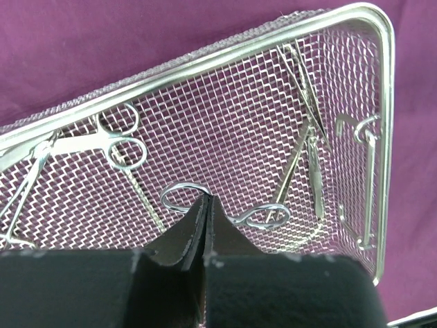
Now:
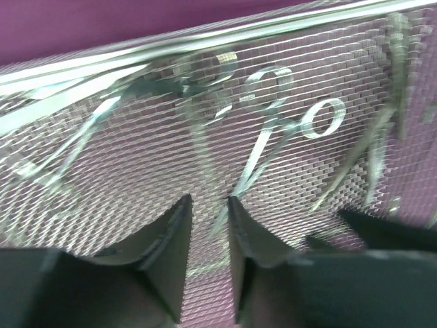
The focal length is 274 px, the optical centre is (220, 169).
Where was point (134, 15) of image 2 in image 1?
[42, 90]
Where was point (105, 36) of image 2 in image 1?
[22, 110]
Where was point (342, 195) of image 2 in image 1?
[292, 209]
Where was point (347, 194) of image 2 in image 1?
[297, 208]
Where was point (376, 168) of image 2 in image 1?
[317, 180]
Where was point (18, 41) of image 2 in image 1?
out of view
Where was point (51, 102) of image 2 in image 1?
out of view
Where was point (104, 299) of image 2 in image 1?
on the gripper
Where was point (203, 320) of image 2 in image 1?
out of view
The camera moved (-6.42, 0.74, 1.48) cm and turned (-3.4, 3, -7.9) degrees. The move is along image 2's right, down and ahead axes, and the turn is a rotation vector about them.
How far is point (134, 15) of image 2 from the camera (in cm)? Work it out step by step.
In image 1: (42, 90)
Lens distortion: small
Without the rotation = (42, 90) rotated by (3.4, -3, 7.9) degrees = (31, 43)
Parallax in x = 31 − 134 = -103 px
Pixels from centre = 31 − 220 = -189 px
Depth = (focal length × move right − pixels from centre × move ahead) / parallax = (274 × (-6.42) − (-189) × 1.48) / (-103) = (-1759.08 − (-279.72)) / (-103) = -1479.36 / (-103) = 14.4 cm
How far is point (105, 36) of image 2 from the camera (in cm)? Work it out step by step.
In image 1: (22, 110)
Lens distortion: small
Without the rotation = (22, 110) rotated by (3.4, -3, 7.9) degrees = (7, 61)
Parallax in x = 7 − 105 = -98 px
Pixels from centre = 7 − 220 = -213 px
Depth = (focal length × move right − pixels from centre × move ahead) / parallax = (274 × (-6.42) − (-213) × 1.48) / (-98) = (-1759.08 − (-315.24)) / (-98) = -1443.84 / (-98) = 14.7 cm
